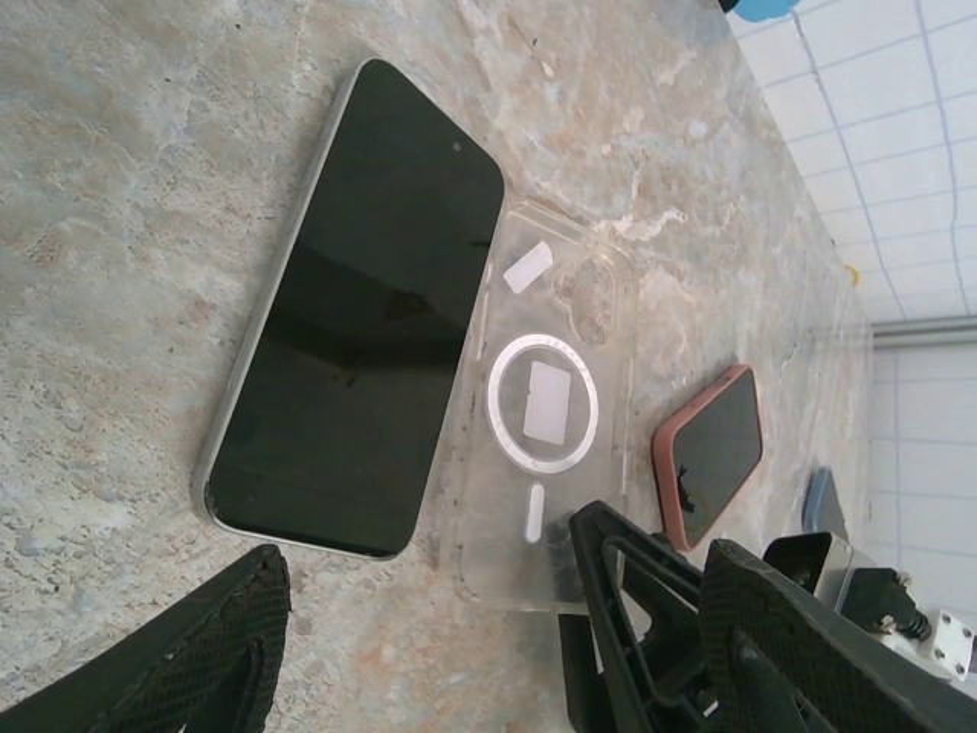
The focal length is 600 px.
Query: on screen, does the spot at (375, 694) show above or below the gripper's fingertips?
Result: below
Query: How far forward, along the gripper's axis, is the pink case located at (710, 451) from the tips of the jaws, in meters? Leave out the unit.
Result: 0.226
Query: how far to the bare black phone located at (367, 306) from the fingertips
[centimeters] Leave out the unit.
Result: 10.5
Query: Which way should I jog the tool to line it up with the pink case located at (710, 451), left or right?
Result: right
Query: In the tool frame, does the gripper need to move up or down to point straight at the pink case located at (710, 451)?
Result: down
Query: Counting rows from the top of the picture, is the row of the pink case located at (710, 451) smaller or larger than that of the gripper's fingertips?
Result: smaller
